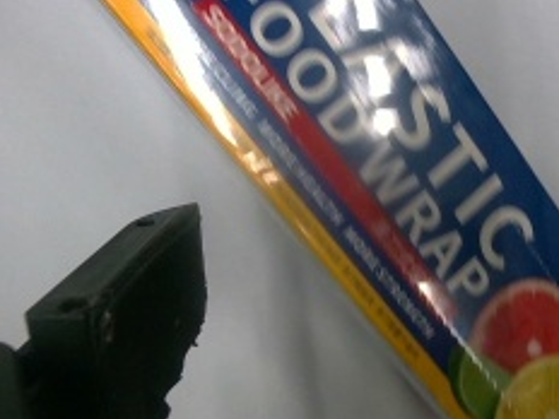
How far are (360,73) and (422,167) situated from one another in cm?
2.4

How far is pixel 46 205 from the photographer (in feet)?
0.51

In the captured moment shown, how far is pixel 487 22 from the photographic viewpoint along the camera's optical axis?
163mm

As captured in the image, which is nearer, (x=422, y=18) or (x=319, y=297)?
(x=422, y=18)

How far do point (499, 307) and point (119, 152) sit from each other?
0.11 meters

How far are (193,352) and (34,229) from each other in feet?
0.19

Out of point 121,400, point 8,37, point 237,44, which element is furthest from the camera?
point 8,37

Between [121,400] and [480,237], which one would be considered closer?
[121,400]

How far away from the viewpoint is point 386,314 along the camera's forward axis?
11.4 cm

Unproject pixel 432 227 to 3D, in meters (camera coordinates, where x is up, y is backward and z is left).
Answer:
(-0.004, -0.112, -0.034)

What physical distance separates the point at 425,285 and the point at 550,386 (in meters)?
0.04

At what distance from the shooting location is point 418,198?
0.364 feet

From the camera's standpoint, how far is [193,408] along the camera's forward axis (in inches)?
6.49

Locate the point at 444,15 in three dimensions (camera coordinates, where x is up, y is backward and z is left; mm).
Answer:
(62, -161, -53)

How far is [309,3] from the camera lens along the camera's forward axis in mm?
105

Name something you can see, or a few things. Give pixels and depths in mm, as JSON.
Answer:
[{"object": "long plastic food wrap box", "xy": [389, 164], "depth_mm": 110}]

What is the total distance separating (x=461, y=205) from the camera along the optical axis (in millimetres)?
112

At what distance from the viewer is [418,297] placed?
113 mm
